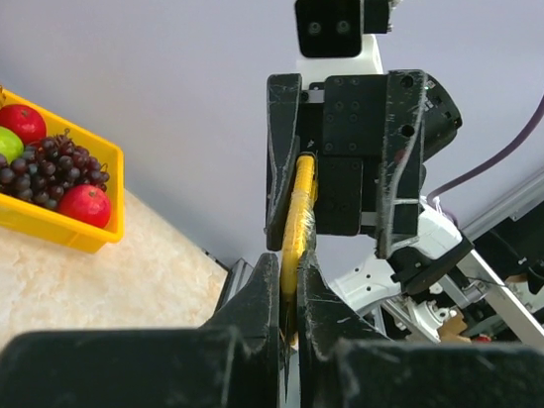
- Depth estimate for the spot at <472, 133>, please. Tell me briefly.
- Roughly 76.6 cm.
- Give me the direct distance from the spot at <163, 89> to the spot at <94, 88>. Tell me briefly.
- I get 14.5 cm.
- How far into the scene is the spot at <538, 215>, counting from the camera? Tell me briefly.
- The spot at <538, 215> sits about 94.0 cm away.
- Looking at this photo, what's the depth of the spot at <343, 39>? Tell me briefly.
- Depth: 25.1 cm.
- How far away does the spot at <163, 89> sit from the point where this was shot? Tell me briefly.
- I'd estimate 79.1 cm.
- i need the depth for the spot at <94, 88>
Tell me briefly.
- I'd estimate 80.3 cm.
